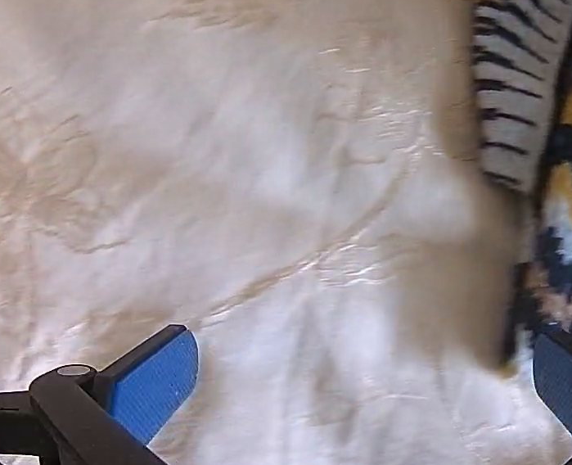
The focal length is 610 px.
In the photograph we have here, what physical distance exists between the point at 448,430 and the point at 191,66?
0.496ft

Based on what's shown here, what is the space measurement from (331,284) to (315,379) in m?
0.03

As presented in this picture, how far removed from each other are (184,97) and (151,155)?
0.95 inches

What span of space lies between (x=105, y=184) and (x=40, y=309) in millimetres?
46

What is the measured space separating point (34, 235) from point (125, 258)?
32 millimetres

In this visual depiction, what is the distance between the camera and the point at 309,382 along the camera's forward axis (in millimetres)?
184

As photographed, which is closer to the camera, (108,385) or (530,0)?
(108,385)

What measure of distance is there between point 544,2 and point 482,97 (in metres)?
0.05

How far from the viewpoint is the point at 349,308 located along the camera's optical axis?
0.635 ft

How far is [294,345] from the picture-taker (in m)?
0.19

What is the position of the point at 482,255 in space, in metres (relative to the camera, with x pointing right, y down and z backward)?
(0.067, 0.008, -0.203)

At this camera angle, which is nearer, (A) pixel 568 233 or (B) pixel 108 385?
(B) pixel 108 385

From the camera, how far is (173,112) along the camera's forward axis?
20.6 cm

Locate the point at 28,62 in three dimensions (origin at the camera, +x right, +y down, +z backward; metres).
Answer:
(-0.096, -0.060, -0.204)

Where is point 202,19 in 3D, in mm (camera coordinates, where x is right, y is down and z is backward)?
(-32, -78, -216)

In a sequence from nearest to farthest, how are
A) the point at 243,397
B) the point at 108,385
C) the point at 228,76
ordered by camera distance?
the point at 108,385 → the point at 243,397 → the point at 228,76

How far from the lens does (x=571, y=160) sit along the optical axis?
19.9 cm

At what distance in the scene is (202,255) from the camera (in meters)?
0.19

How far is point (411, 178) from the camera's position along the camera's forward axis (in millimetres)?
208

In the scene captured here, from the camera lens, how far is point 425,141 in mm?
213

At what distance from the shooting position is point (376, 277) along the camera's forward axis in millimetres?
198

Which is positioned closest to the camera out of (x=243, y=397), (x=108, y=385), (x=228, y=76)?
(x=108, y=385)

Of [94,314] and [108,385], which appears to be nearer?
[108,385]
